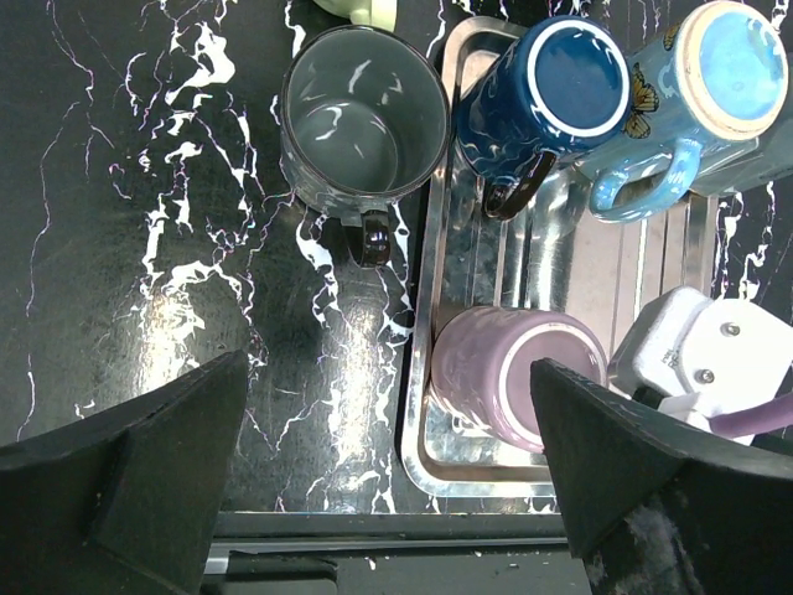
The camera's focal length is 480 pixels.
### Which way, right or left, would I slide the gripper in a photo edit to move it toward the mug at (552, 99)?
Right.

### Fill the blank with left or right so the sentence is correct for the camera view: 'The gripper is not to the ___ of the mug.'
Right.

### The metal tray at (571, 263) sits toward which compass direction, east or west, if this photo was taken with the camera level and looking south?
West.

